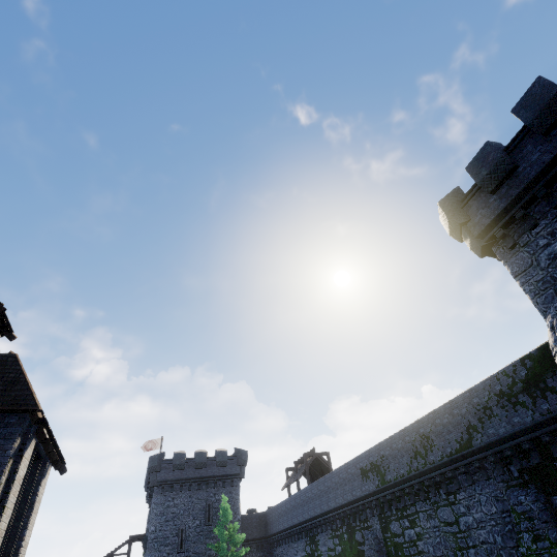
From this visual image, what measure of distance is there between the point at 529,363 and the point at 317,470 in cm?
3055

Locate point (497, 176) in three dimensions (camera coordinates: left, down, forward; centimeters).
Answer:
(-883, -410, 1272)

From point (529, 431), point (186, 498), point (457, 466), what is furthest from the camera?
point (186, 498)

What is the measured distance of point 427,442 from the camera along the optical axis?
18.7 metres

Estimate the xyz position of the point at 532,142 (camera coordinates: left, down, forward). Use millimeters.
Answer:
(-9617, -5137, 11869)

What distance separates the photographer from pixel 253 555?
3964 centimetres

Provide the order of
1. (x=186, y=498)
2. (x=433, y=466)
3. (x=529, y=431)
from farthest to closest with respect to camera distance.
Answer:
(x=186, y=498), (x=433, y=466), (x=529, y=431)

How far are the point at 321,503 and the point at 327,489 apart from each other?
5.68ft

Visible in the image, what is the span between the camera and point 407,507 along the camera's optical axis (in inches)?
791

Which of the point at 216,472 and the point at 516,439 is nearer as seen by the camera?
the point at 516,439

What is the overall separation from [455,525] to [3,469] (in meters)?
20.2

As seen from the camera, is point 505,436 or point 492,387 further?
point 492,387

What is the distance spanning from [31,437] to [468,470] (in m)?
19.6

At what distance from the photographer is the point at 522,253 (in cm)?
1217

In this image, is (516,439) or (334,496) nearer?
(516,439)

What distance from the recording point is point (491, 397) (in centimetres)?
1528

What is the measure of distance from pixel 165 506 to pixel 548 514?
38.2 meters

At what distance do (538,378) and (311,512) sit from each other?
85.2 ft

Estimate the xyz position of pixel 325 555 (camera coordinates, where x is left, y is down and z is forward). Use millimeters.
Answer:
(-4183, 24106, 28453)

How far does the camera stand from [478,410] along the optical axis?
15794mm

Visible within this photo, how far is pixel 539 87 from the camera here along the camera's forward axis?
11.4 metres

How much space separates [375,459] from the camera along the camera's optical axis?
22.9 m

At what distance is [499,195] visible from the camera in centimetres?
1290
